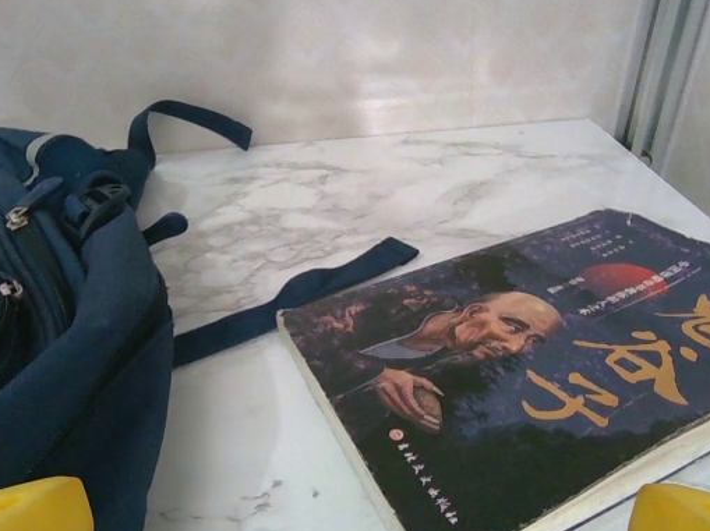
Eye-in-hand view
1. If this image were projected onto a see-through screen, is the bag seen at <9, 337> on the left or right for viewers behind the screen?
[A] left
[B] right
B
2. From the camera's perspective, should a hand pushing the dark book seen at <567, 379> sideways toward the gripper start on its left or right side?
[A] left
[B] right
B
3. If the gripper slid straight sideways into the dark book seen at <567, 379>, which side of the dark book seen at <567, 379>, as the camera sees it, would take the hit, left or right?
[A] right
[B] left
B
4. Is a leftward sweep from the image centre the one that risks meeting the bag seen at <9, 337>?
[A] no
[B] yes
B
